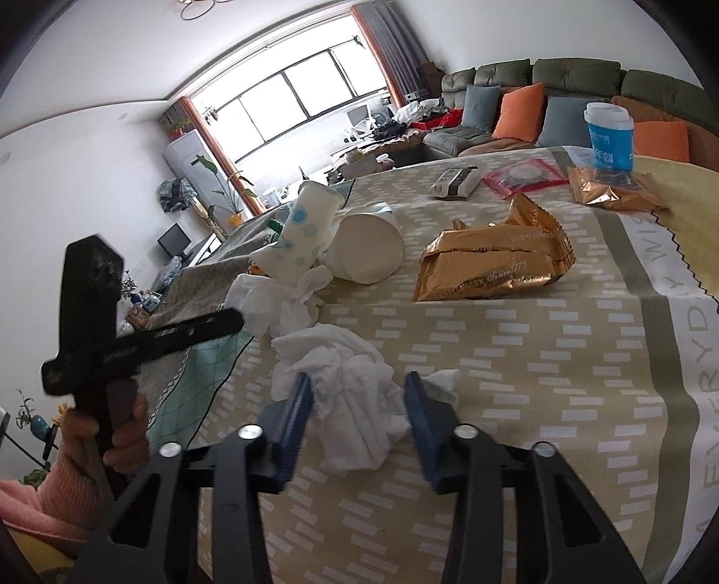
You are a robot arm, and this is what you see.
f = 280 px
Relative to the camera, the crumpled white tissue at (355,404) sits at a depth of 11.3 centimeters.
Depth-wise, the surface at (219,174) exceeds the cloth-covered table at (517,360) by 270.5 centimeters.
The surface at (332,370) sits 12.1 centimeters from the camera.
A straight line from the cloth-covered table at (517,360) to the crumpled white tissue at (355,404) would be 7.7 centimeters long.
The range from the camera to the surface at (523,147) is 106.0 centimeters.
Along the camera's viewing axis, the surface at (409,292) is 18.1 centimeters out.
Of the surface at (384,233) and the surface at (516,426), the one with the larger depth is the surface at (384,233).
